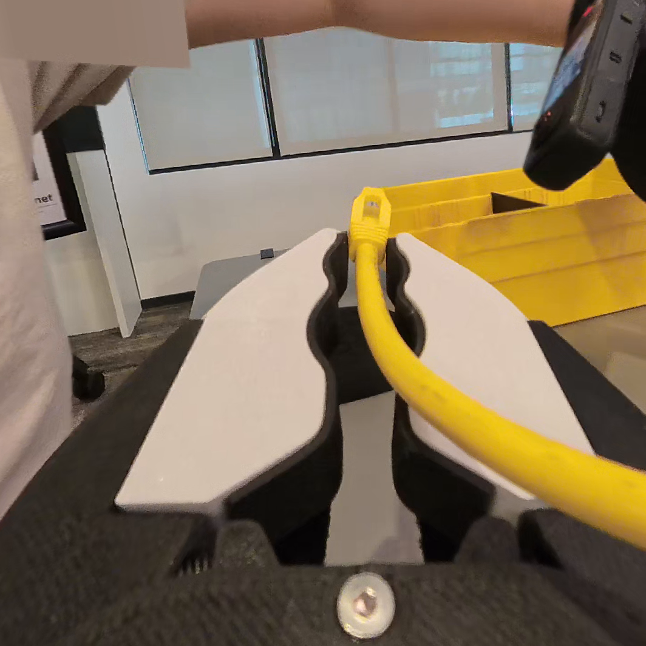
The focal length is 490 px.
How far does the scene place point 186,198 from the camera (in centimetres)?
278.3

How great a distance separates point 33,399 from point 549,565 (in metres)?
0.30

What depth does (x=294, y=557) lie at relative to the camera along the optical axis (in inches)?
8.77

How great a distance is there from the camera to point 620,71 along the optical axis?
0.654ft

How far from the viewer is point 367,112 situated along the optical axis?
2853 millimetres

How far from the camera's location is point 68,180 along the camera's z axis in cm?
83.7

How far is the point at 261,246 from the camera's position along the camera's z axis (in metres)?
2.95

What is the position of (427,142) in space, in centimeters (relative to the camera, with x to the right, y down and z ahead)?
(65.9, -114.4, 289.7)

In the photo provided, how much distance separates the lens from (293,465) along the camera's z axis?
72mm

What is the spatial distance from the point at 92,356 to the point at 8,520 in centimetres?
255.8

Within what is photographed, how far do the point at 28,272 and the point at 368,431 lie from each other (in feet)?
0.71

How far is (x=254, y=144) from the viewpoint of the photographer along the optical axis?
2.81 metres

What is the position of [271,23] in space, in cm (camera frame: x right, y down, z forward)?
(-3.7, -21.9, 33.7)

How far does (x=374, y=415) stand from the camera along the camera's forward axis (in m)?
0.31

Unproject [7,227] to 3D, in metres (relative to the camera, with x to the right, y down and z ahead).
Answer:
(-0.165, -0.053, 0.273)
